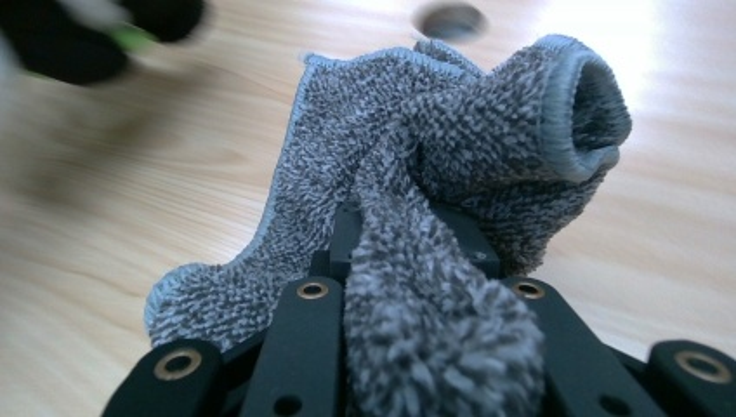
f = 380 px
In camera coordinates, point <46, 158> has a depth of 25.9 centimeters.
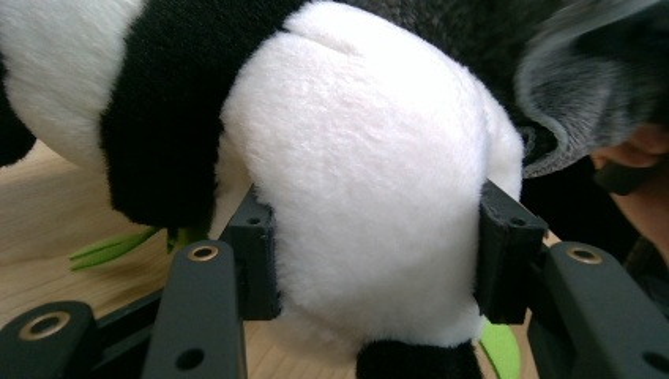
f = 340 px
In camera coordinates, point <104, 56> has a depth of 10.6 centimeters.
